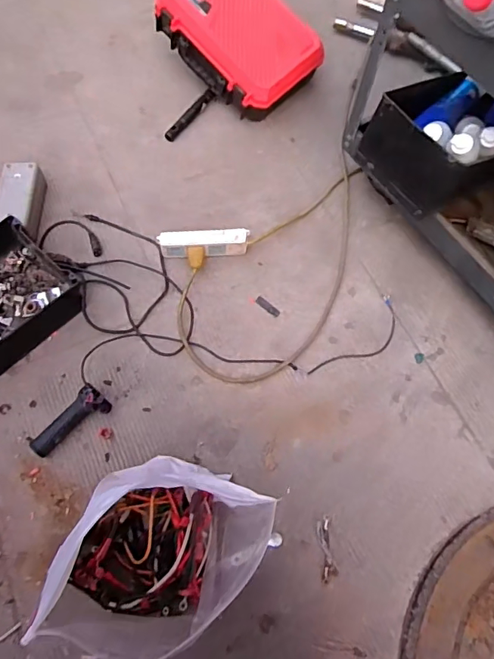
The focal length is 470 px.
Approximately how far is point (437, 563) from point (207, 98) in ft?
3.488

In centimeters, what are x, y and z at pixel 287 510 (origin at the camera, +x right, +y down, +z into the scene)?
(6.6, 29.6, 77.7)

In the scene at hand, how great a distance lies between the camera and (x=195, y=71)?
1.119 meters

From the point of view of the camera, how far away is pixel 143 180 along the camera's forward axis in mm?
1073

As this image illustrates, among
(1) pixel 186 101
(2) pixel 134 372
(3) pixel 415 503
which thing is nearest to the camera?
(3) pixel 415 503

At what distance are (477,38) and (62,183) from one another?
824 mm

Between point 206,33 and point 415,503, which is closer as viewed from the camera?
point 415,503

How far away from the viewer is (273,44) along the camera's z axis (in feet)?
3.428

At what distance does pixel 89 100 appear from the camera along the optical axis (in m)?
1.136

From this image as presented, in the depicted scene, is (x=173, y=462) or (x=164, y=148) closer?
(x=173, y=462)

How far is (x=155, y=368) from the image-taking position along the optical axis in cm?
87.4

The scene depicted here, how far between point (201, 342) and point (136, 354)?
122 millimetres

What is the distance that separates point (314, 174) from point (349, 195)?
0.095m

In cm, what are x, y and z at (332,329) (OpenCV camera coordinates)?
(16.5, 0.0, 91.0)

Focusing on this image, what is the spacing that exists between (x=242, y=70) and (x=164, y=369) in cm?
68.9

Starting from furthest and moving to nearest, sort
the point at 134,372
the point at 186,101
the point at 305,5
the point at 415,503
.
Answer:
the point at 305,5
the point at 186,101
the point at 134,372
the point at 415,503

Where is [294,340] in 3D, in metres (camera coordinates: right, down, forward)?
(0.090, 0.021, 0.902)

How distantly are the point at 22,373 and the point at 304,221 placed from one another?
633 millimetres

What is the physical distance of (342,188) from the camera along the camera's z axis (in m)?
1.042

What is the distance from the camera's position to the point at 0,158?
1079mm

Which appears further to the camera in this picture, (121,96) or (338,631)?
(121,96)

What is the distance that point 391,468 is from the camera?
0.804 m

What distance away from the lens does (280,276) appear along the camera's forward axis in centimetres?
95.5
